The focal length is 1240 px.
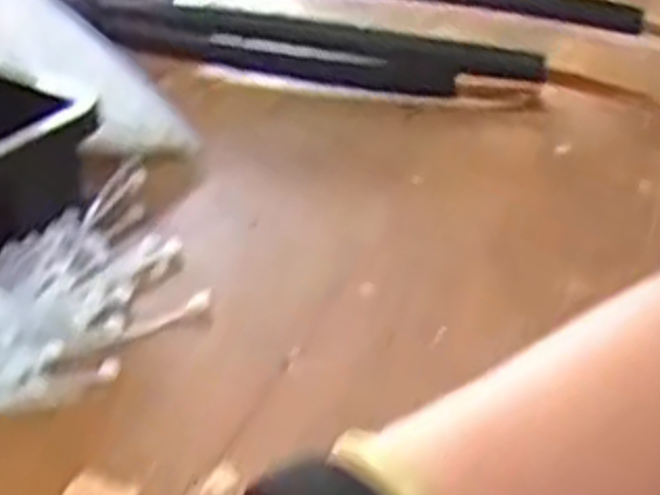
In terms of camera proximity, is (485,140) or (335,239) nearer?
(335,239)

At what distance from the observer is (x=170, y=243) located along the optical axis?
1.911 feet

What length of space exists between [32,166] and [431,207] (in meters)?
0.190

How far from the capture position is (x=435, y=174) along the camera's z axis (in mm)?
635

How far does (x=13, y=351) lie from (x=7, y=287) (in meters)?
0.037

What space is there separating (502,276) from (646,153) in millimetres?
133

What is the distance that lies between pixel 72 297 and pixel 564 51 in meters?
0.305

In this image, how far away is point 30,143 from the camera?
56.7 centimetres

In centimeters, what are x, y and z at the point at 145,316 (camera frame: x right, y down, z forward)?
(-8.0, 3.0, 54.3)

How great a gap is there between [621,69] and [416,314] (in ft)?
0.740

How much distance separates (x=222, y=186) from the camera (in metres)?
0.635

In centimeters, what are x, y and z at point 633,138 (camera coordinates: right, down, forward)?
(16.0, -5.7, 64.6)

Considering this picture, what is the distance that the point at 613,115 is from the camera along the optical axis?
2.171 feet

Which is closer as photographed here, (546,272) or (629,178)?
(546,272)

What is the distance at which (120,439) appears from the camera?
0.482 meters

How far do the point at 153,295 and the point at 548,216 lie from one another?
0.192m

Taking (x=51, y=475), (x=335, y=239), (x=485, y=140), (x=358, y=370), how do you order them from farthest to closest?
1. (x=485, y=140)
2. (x=335, y=239)
3. (x=358, y=370)
4. (x=51, y=475)

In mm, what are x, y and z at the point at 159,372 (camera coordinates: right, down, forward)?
(-70, 52, 517)

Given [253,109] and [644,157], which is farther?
[253,109]

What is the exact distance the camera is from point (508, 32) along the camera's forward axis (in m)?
0.678

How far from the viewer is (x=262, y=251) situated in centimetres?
58.1

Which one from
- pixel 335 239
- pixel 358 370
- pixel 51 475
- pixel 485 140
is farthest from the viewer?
pixel 485 140

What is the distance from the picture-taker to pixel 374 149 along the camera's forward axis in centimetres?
66.1
